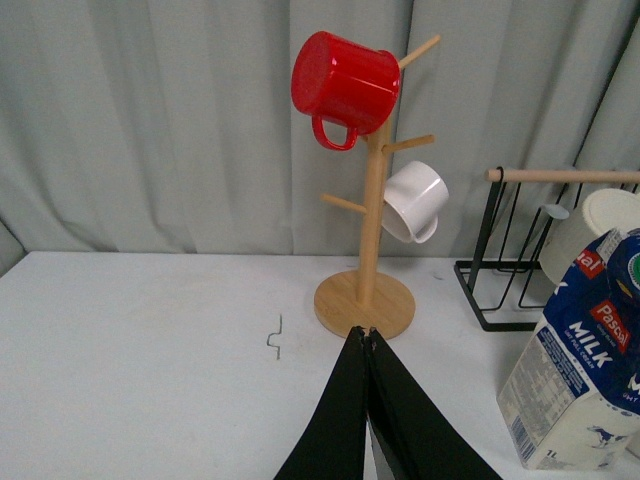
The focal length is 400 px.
is the cup at (345, 82) thinner than 5 centimeters across
Reply YES or NO.
Answer: NO.
Give an estimate of the distance between the milk carton at (570, 395) and the small white mug at (416, 192).
Answer: 23.2 centimeters.
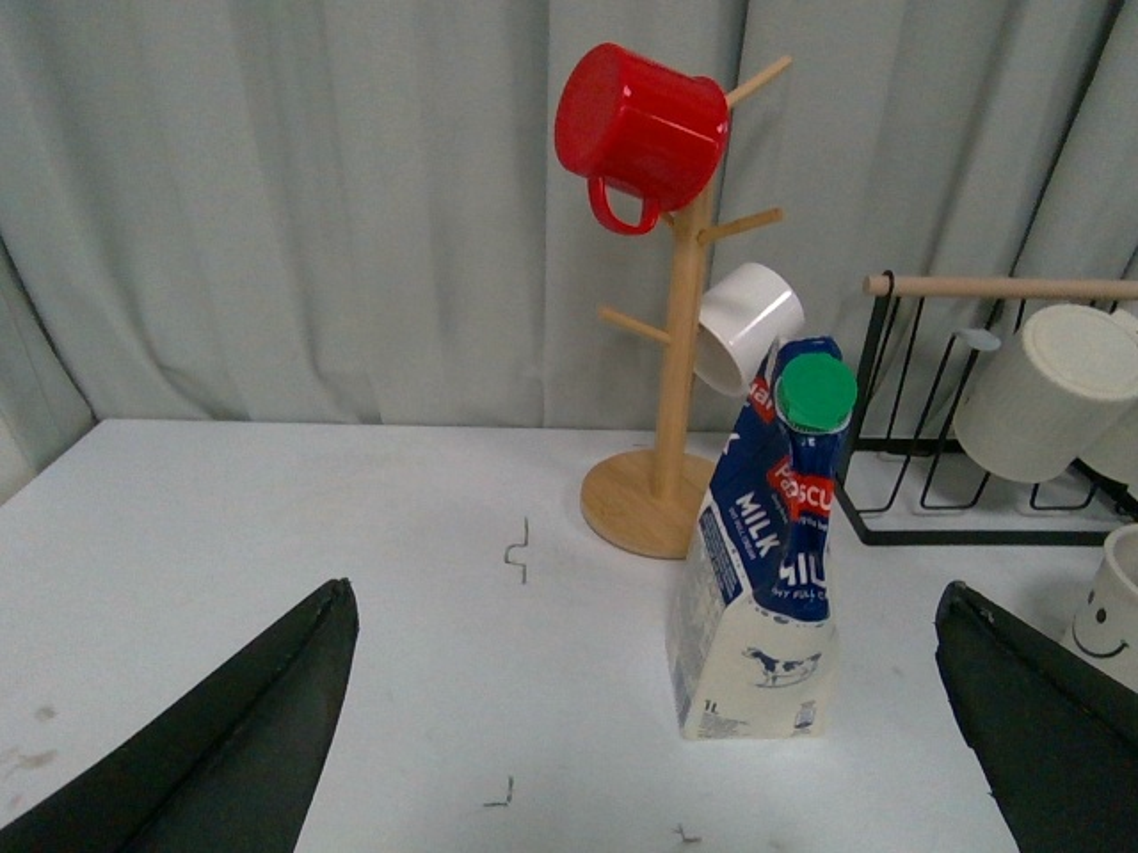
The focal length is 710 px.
Give an estimate of the distance between the rack at (911, 448) and the green cap at (815, 391).
Answer: 37.1 centimeters.
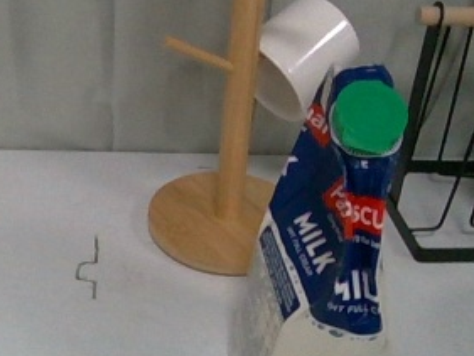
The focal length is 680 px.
Give an estimate of the distance between the green cap at (368, 107) and the milk carton at (309, 346).
Answer: 11.7 centimeters.
